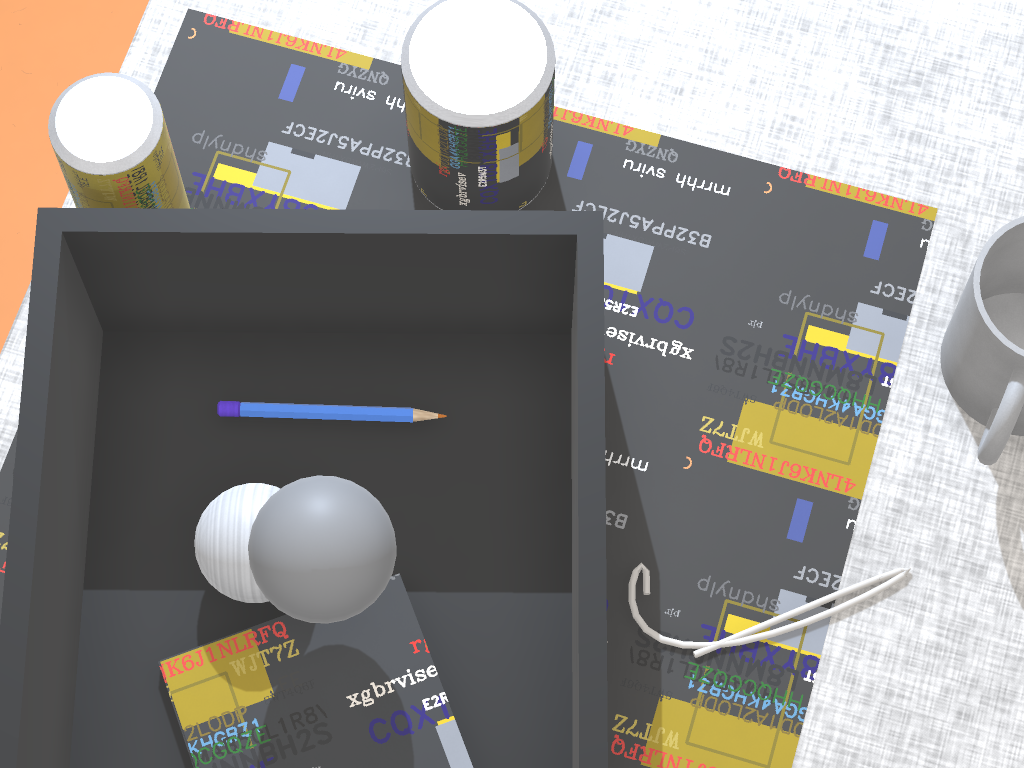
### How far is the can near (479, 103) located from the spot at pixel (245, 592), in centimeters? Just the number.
25.5

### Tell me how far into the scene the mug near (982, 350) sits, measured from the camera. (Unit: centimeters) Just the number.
111.7

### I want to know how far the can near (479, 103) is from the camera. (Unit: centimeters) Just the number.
111.9

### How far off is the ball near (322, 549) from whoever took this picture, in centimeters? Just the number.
103.8

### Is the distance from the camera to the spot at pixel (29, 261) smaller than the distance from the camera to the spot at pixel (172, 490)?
no

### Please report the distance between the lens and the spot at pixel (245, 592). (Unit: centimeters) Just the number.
110.3

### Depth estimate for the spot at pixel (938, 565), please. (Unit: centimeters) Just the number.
115.0

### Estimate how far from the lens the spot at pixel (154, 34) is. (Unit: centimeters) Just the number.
125.9

